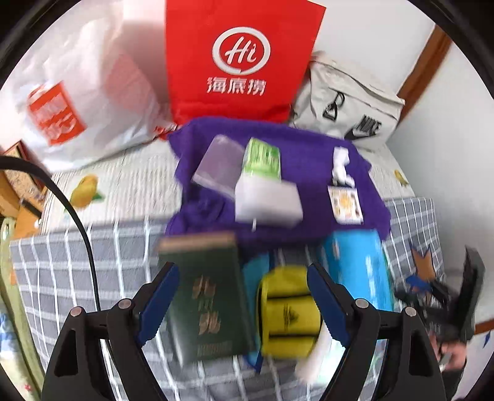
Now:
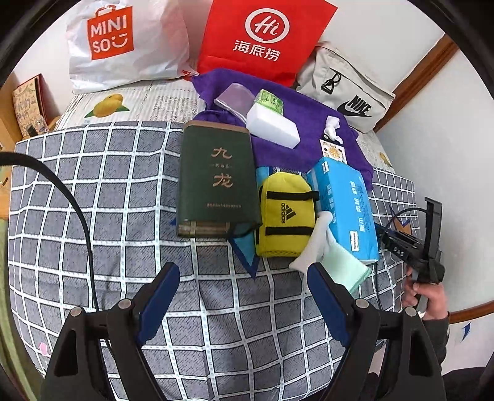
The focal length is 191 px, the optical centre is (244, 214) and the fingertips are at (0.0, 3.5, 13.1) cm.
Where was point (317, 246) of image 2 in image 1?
[323, 351]
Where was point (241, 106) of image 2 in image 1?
[227, 173]
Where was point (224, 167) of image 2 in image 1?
[209, 305]
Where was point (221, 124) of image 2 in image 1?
[199, 238]
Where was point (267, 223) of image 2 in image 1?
[270, 327]
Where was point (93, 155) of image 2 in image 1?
[80, 268]
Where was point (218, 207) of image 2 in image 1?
[210, 349]
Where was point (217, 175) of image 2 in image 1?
[202, 320]
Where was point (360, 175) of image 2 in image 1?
[376, 236]
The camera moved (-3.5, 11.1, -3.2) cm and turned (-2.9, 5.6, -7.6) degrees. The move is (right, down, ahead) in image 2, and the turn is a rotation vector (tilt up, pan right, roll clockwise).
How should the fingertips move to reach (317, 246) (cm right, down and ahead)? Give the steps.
In image 1: (323, 351)
Lens distortion: too large to triangulate
Estimated depth ≈ 18.8 cm
Right of the camera ≈ 7.8 cm
Down from the camera ≈ 3.4 cm
Offset = (right, down, depth) − fingertips = (7.8, 3.4, 18.8) − (0.0, 3.5, 13.1) = (7.8, -0.1, 5.7) cm
Between the fingers? no
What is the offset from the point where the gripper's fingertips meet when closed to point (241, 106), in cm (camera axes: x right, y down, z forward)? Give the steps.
In image 1: (227, 173)
Lens distortion: too large to triangulate
Estimated depth ≈ 28.7 cm
Right of the camera ≈ -0.5 cm
Down from the camera ≈ -18.4 cm
Offset = (right, down, depth) − fingertips = (-0.5, -18.4, 28.7) − (0.0, 3.5, 13.1) = (-0.5, -21.9, 15.6) cm
Between the fingers? no
